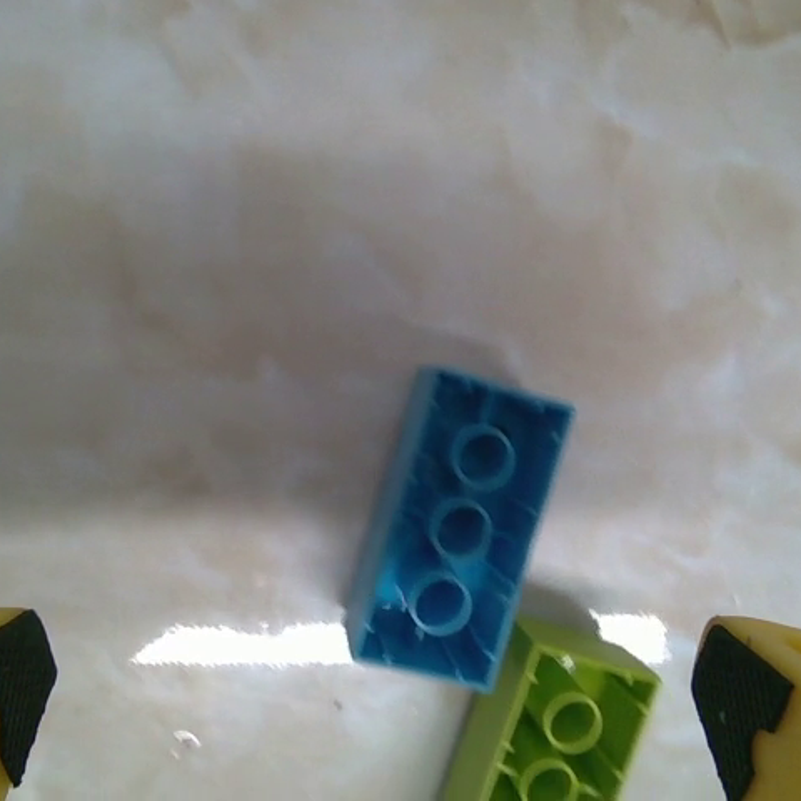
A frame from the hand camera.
<question>To center the lime lego at pixel (559, 735) on the gripper's axis, what sideways and vertical motion is required?</question>
<answer>4.3 centimeters right / 5.9 centimeters down.</answer>
<question>How far would my fingertips travel in a straight line to get to the blue lego at pixel (459, 531)?</question>
<answer>5.1 centimeters.</answer>
<question>Please estimate how far the lime lego at pixel (559, 735) lies ahead of the gripper tips along its pointing axis.</question>
<answer>3.1 centimeters.</answer>
